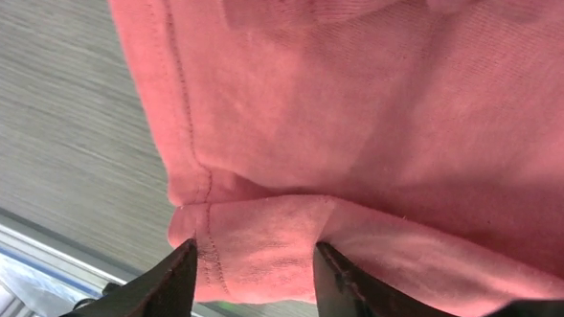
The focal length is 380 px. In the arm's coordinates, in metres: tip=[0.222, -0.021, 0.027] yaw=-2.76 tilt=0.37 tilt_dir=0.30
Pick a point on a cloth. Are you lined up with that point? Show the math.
Cloth: pixel (378, 114)
Going straight down, the gripper lands at: (257, 249)
Gap right in the picture ≈ 0.031 m
Gap up in the picture ≈ 0.064 m
Picture right, in the arm's axes = (cos(yaw), sin(yaw)) = (cos(-2.76), sin(-2.76)) = (-0.928, -0.372)
Picture up, in the arm's axes = (-sin(yaw), cos(yaw)) = (0.372, -0.928)
Move = gap right × picture right + gap up × picture up = 0.031 × (-0.928, -0.372) + 0.064 × (0.372, -0.928) = (-0.005, -0.071) m
Target = tip + move = (0.222, -0.021) + (-0.005, -0.071) = (0.217, -0.092) m
Length of the move = √((-0.005)² + (-0.071)²) = 0.071 m
Lined up (within 0.02 m)? 0.071 ≥ 0.02, so no
